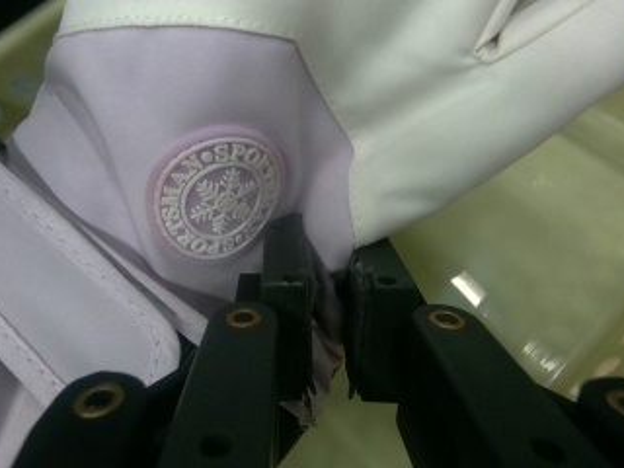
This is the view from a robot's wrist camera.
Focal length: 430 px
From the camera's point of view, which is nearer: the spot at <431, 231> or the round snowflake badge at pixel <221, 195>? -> round snowflake badge at pixel <221, 195>
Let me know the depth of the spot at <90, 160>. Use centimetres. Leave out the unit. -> 7.8
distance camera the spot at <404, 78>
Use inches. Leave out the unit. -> 3.3
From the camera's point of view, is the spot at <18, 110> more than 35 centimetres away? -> No
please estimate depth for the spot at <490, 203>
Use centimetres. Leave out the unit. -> 18.1
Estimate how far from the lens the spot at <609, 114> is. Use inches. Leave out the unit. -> 7.5
